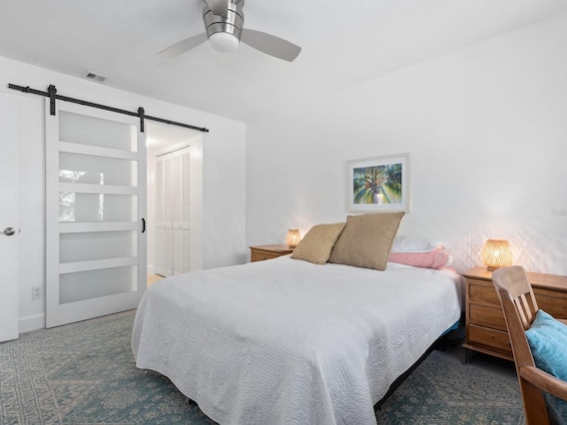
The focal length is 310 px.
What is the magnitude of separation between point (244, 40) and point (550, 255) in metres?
2.67

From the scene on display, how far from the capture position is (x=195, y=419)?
64.3 inches

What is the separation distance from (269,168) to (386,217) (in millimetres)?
2138

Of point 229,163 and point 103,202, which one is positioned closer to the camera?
point 103,202

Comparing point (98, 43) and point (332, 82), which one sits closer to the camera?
point (98, 43)

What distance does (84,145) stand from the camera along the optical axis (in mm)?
3212

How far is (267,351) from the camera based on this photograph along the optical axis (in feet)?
4.15

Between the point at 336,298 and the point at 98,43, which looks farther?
the point at 98,43

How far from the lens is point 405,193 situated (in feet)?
10.1

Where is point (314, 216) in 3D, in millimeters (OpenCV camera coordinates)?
(378, 55, 3856)

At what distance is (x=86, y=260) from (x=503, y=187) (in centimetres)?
397

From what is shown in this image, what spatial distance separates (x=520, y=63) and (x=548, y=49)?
0.17 metres

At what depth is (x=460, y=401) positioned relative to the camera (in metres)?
1.87

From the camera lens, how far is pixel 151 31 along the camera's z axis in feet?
7.76

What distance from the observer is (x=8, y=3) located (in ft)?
6.66

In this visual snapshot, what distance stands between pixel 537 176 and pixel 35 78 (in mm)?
4413

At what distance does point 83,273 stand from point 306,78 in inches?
123

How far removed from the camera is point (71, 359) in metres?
2.27

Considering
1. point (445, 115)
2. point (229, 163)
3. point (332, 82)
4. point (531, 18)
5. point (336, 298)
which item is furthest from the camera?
point (229, 163)

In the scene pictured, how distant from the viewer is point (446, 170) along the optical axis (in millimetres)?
2860

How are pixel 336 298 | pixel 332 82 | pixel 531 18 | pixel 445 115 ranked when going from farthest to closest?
pixel 332 82
pixel 445 115
pixel 531 18
pixel 336 298

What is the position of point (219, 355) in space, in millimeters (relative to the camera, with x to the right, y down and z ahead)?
(-303, 668, 1447)

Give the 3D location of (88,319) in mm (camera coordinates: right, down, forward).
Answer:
(-2047, 1123, 3184)
